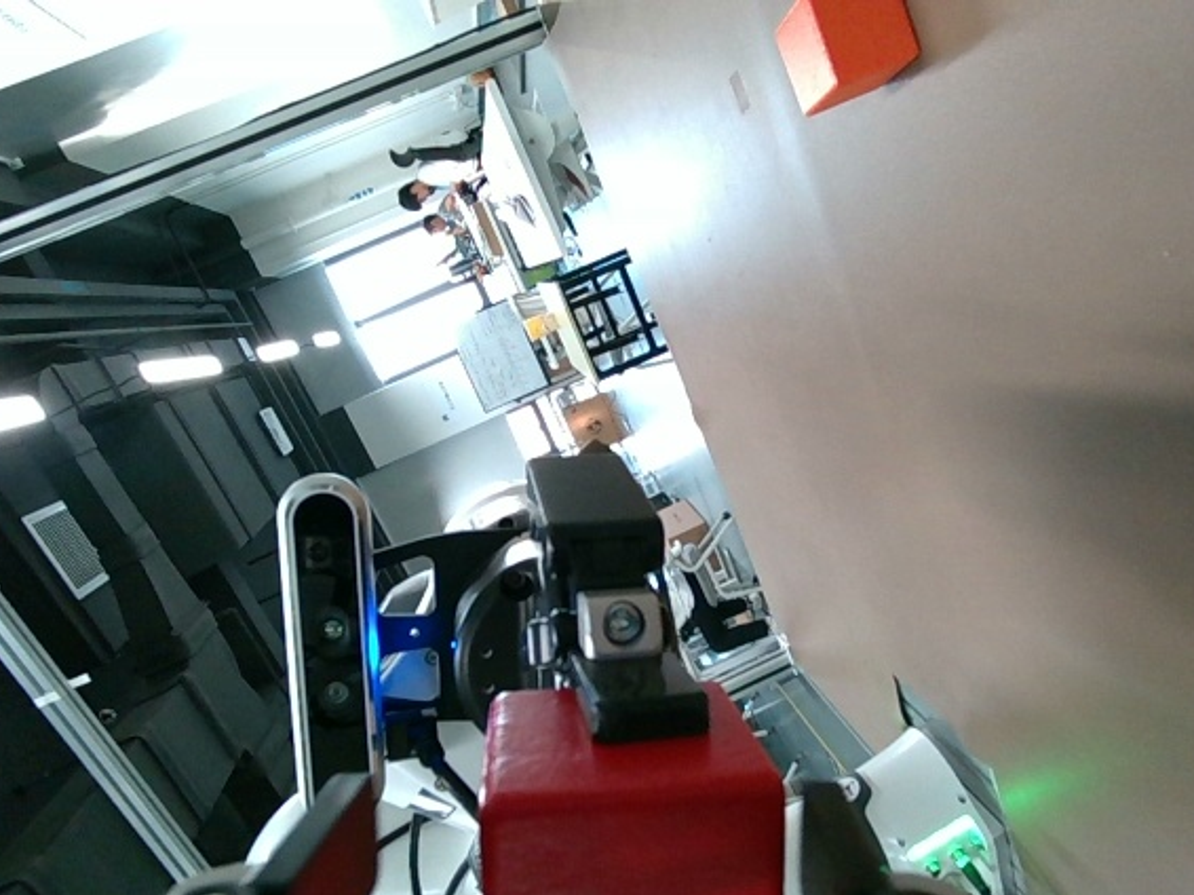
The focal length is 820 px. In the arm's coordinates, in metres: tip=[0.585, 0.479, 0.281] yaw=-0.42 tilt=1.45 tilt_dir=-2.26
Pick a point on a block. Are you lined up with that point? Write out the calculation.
Block: pixel (629, 877)
Spot straight below the gripper: right of the image
Gap right in the image ≈ 0.009 m, ignoring height (the point only appears left of the landing spot because of the viewpoint)
Gap up in the image ≈ 0.026 m
Image right, in the arm's axes = (cos(yaw), sin(yaw)) = (cos(-0.42), sin(-0.42)) = (0.913, -0.408)
Image up, in the arm's axes = (-sin(yaw), cos(yaw)) = (0.408, 0.913)
Move = gap right · image right + gap up · image up = 0.009 · (0.913, -0.408) + 0.026 · (0.408, 0.913) = (0.019, 0.020) m
Goal = tip + move = (0.585, 0.479) + (0.019, 0.020) = (0.604, 0.499) m
Distance to move = √(0.019² + 0.020²) = 0.028 m
Lined up (within 0.02 m)? 0.028 ≥ 0.02, so no
